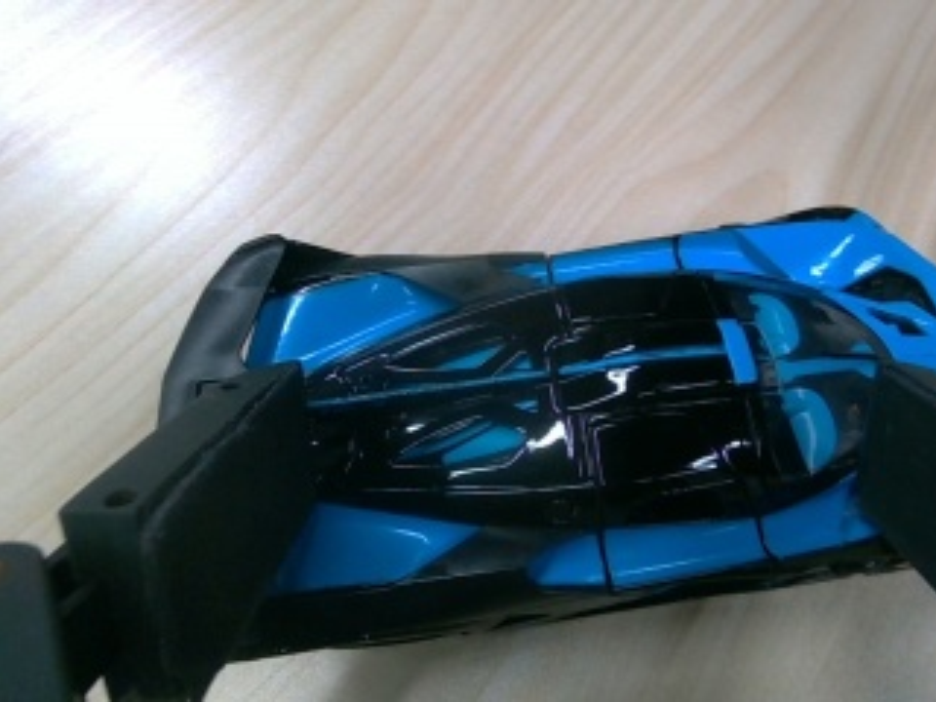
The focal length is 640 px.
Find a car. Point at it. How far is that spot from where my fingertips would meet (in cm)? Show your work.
Where the fingertips would meet: at (578, 393), depth ≈ 11.4 cm
Car: at (589, 408), depth ≈ 8.9 cm
Forward = object depth - fingertip depth = 8.9 - 11.4 = -2.5 cm
Right of the fingertips ≈ 0.0 cm
Down from the fingertips ≈ 0.0 cm
Total distance = sqrt(forward^2 + right^2 + down^2) = sqrt((-2.5)^2 + 0.0^2 + 0.0^2) = 2.5 cm
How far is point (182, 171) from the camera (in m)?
0.163
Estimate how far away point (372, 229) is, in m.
0.155
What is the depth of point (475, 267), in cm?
10.3
